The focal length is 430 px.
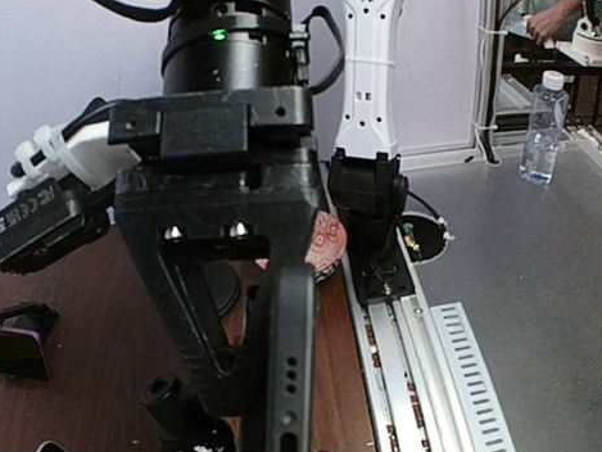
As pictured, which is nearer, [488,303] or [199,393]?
[199,393]

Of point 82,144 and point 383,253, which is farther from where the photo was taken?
point 383,253

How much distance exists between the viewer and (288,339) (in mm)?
72

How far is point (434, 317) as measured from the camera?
0.47 metres

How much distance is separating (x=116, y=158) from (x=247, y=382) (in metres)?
0.10

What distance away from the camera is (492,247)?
21.36 inches

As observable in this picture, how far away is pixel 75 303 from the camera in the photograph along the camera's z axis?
55.9 cm

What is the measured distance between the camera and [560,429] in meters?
0.34

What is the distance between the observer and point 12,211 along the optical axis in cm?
14.9

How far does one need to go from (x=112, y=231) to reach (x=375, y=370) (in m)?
0.49

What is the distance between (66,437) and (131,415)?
0.291 ft

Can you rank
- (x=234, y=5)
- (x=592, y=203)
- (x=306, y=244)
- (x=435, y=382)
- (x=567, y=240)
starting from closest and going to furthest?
1. (x=306, y=244)
2. (x=234, y=5)
3. (x=435, y=382)
4. (x=567, y=240)
5. (x=592, y=203)

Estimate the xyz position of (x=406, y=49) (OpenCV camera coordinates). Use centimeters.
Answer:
(16.1, -26.9, 61.1)

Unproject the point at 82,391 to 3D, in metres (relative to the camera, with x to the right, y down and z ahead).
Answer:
(-0.262, 0.197, 0.448)

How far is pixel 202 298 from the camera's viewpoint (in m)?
0.14

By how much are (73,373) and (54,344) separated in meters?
0.07

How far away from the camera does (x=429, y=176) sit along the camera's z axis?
0.68 m

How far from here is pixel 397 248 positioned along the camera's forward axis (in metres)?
0.55

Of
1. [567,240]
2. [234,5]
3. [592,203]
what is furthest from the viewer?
[592,203]

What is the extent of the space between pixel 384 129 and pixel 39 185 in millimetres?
354

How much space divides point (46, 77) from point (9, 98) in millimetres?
85

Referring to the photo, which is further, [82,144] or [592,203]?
[592,203]

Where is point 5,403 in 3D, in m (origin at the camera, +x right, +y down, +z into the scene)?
(-0.383, 0.228, 0.436)
